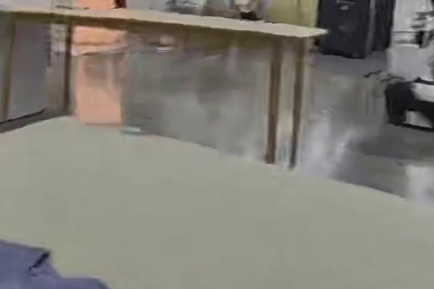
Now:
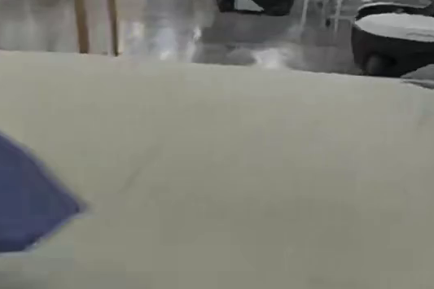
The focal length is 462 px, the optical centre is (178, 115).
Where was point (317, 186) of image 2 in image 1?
out of view
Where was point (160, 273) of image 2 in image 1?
out of view
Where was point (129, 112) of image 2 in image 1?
[364, 251]
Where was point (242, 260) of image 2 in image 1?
out of view
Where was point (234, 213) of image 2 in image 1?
out of view
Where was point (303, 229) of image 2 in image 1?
out of view
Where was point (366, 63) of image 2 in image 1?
out of view
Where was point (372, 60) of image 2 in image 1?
out of view
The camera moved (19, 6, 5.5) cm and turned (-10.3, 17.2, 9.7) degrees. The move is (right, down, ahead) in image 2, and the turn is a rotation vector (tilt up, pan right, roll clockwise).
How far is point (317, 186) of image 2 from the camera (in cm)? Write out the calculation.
In image 1: out of view, so can't triangulate
Depth ≈ 56.0 cm
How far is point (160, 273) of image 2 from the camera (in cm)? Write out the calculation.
In image 1: out of view, so can't triangulate
Depth ≈ 41.7 cm
